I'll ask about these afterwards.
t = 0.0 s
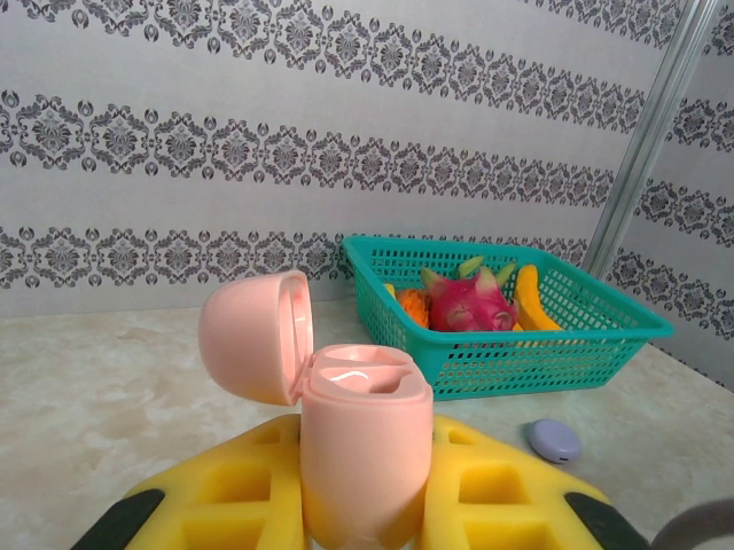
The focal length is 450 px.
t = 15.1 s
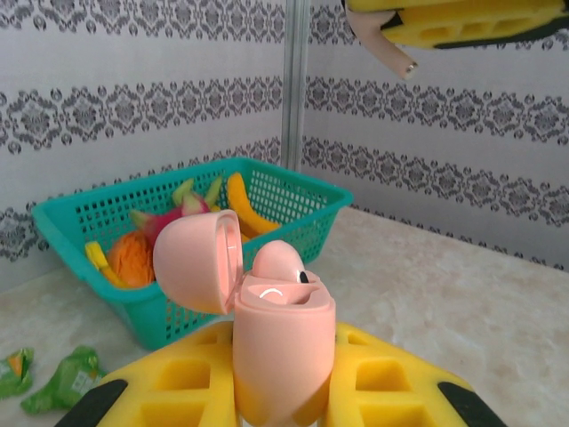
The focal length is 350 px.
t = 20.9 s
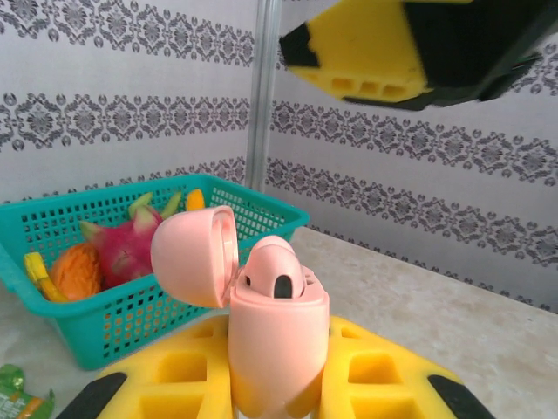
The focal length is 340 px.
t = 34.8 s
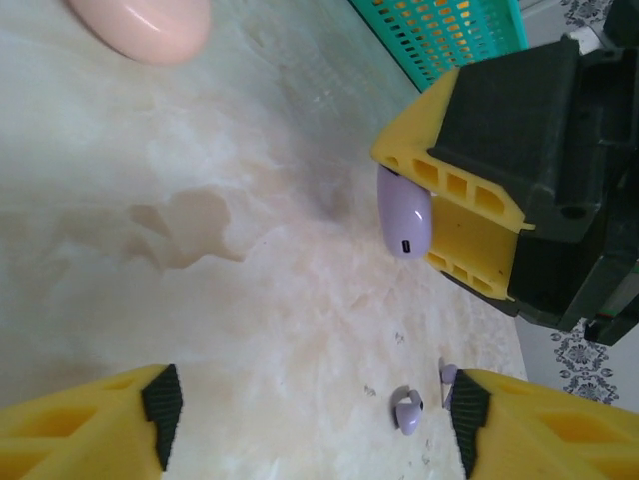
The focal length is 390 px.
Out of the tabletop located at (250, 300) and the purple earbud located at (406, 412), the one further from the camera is the purple earbud.
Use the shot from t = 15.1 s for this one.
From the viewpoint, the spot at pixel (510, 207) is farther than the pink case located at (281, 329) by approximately 55.1 centimetres.
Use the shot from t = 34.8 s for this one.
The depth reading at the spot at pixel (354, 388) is 19.1 centimetres.
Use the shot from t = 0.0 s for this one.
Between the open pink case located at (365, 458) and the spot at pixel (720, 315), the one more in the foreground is the open pink case located at (365, 458).
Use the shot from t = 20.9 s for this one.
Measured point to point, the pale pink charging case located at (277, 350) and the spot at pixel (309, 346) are 0.6 centimetres apart.
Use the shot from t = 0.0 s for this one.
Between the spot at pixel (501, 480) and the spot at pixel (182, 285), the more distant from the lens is the spot at pixel (182, 285).
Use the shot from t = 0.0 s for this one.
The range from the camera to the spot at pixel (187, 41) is 45.7 centimetres.
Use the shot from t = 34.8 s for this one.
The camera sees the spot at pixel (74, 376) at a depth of 9.3 centimetres.
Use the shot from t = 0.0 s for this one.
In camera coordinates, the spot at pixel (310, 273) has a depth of 63.3 centimetres.
